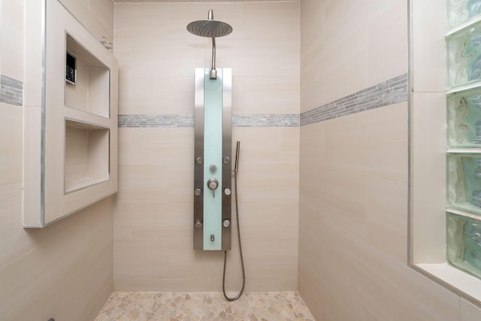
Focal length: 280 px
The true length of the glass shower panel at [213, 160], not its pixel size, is 4.2 feet.
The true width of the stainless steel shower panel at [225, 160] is 0.8 feet.
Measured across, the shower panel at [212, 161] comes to 0.9 feet.
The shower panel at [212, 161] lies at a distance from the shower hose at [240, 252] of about 2.3 feet.
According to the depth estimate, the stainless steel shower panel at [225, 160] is 6.5 feet from the camera.
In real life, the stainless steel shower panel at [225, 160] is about 4.2 feet long.
